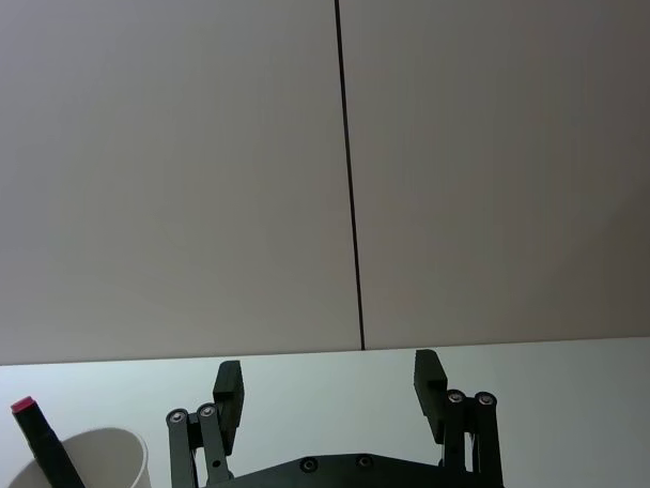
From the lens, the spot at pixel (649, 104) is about 0.406 meters away.
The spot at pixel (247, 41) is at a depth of 0.414 meters.
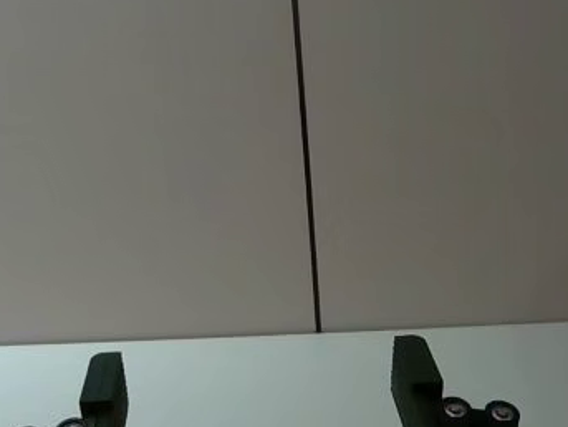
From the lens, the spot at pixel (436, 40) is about 0.444 meters away.
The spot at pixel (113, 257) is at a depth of 0.535 meters.
